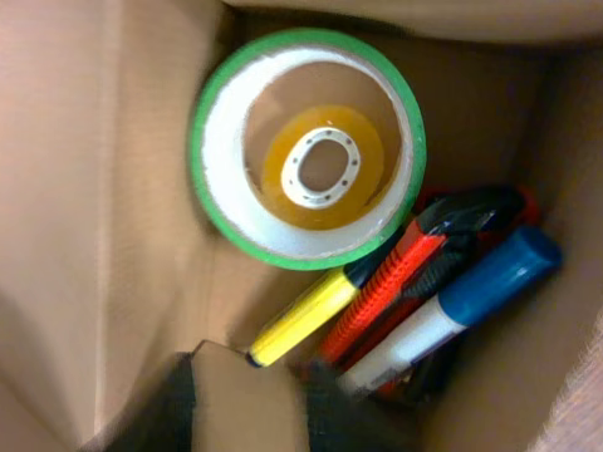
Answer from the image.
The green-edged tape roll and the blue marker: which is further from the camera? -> green-edged tape roll
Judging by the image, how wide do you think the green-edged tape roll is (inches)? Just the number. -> 3.6
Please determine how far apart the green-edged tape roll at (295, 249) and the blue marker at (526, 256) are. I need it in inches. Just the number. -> 3.3
